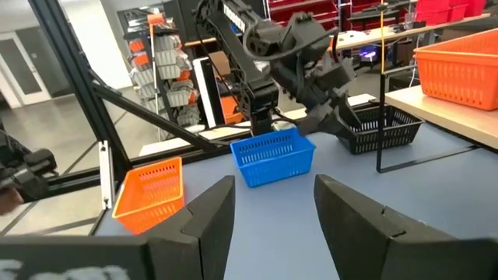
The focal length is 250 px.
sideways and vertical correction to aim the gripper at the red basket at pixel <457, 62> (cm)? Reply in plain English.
Roughly 22.4 cm to the right and 4.0 cm up.
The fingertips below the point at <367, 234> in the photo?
No.
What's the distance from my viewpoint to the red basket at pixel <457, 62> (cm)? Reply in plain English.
It's about 28.2 cm away.
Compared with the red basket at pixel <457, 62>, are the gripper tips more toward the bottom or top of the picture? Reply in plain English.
The gripper tips are closer to the bottom edge than the red basket at pixel <457, 62>.
